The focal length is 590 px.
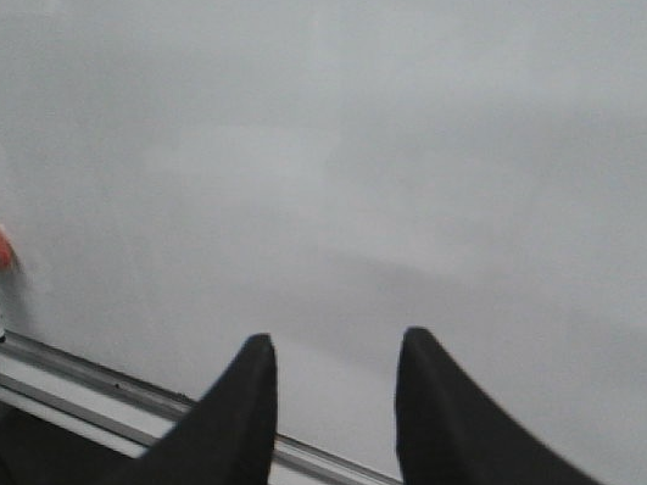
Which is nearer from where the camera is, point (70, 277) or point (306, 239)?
point (306, 239)

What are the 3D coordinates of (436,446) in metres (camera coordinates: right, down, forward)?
(0.016, 0.029, 0.085)

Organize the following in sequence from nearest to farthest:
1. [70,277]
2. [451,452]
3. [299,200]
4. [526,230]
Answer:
[451,452]
[526,230]
[299,200]
[70,277]

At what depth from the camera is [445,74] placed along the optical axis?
165 mm

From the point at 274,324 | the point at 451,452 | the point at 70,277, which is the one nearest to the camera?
the point at 451,452

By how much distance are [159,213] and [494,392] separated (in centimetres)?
15.5

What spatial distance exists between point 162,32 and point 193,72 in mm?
15

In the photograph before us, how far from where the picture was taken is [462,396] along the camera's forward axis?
0.290 feet

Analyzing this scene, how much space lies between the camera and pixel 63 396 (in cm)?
42.8

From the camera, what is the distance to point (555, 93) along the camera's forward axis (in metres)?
0.156

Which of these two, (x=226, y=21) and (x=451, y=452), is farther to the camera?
(x=226, y=21)

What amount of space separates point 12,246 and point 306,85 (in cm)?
22.1

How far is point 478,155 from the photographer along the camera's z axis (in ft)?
0.580

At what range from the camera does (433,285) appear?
215 mm

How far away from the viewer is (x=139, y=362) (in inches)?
13.83

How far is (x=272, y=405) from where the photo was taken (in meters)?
0.106

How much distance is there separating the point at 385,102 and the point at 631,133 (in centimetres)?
6.8

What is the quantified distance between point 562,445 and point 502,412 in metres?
0.177

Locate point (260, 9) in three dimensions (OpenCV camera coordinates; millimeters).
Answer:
(-18, -68, 172)

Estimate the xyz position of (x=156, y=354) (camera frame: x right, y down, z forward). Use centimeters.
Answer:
(-9.1, 6.1, 33.5)

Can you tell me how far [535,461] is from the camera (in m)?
0.073

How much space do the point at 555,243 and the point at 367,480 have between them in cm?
18.9

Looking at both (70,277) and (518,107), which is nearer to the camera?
(518,107)
